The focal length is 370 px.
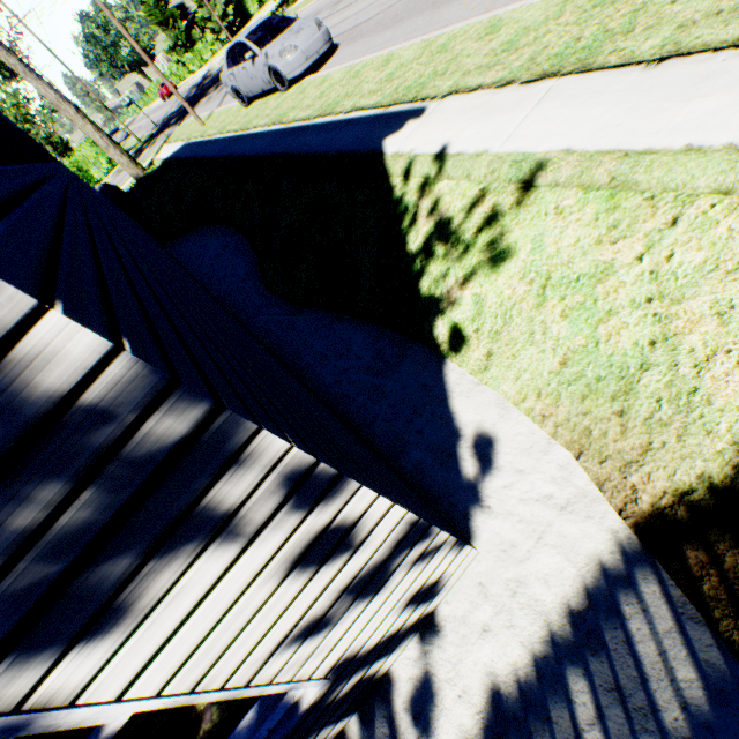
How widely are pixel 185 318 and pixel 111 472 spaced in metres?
1.34

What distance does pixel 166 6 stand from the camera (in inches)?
1767

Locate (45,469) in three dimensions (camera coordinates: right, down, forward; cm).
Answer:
(-83, 25, 94)

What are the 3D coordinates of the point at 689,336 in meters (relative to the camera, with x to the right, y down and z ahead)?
(2.13, -0.22, 2.45)

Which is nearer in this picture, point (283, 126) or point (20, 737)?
point (20, 737)

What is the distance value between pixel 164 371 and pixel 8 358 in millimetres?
311

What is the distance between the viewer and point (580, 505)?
283cm

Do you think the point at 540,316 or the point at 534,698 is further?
the point at 540,316

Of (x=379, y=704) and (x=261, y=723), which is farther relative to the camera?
(x=379, y=704)

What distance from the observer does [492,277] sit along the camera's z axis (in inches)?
146

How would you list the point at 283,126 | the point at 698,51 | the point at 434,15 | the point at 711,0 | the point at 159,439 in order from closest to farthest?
the point at 159,439
the point at 698,51
the point at 711,0
the point at 434,15
the point at 283,126

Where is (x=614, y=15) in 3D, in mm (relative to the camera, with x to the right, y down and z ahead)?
(2716, -3917, 4090)

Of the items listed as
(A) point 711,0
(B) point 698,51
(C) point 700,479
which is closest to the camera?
(C) point 700,479

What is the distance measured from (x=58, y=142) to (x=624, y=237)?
242 feet

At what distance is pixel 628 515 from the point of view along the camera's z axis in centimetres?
262

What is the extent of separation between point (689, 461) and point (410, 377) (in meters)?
2.57

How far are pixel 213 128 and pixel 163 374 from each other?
1804cm

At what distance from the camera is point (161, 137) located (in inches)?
1015

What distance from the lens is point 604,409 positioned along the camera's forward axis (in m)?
2.85

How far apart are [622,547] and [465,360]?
2078mm

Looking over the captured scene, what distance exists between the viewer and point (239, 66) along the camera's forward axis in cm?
1180

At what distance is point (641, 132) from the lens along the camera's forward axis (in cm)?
300

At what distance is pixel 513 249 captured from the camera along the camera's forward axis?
11.8 feet
